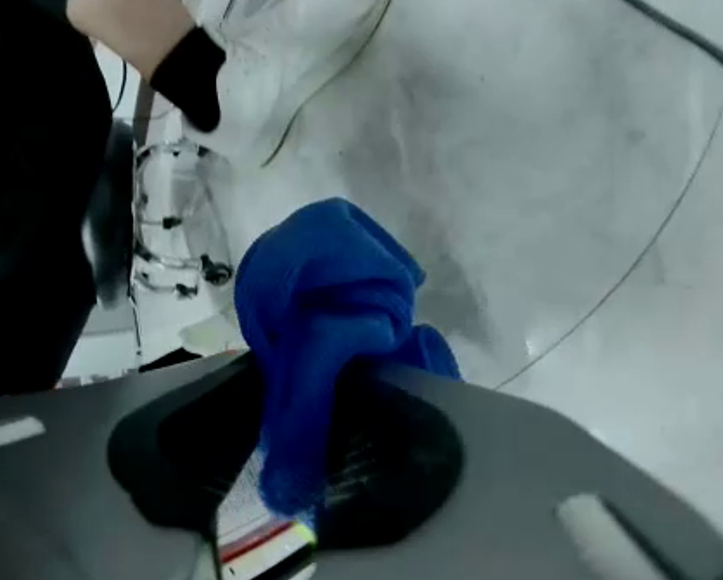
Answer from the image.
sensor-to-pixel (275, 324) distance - 9.1 centimetres
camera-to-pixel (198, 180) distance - 46.0 centimetres
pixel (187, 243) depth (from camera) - 54.0 centimetres
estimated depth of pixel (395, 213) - 21.7 centimetres
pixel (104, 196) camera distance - 22.2 centimetres
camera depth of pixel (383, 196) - 22.0 centimetres
